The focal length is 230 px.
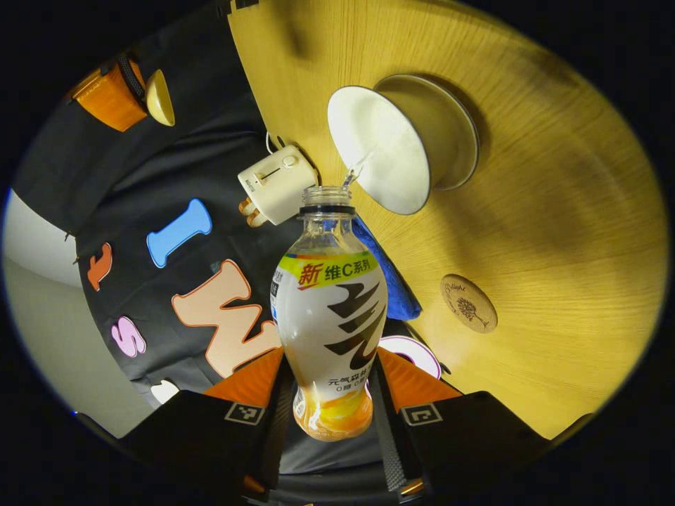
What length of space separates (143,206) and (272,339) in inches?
35.70

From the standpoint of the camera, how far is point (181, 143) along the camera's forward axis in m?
0.740

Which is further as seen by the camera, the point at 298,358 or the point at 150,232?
the point at 150,232

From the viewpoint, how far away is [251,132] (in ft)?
2.720

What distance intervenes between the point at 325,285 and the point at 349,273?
0.011 meters

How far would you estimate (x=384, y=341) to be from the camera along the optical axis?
601 mm

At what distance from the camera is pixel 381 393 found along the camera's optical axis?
0.082m

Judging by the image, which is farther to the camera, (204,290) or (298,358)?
(204,290)

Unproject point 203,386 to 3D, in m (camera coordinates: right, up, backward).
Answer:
(-0.502, -0.568, -0.593)

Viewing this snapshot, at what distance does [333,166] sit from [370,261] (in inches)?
13.10

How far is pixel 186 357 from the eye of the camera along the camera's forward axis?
618mm

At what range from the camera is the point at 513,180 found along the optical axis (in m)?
0.101

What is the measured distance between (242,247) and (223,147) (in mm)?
546

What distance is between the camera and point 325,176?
45.4 centimetres

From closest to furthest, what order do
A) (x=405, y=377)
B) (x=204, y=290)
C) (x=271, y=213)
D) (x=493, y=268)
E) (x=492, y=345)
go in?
1. (x=405, y=377)
2. (x=493, y=268)
3. (x=492, y=345)
4. (x=271, y=213)
5. (x=204, y=290)

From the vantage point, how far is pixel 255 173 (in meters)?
0.437

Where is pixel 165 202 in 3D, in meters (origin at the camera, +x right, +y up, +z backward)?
(-0.741, 0.253, -0.745)
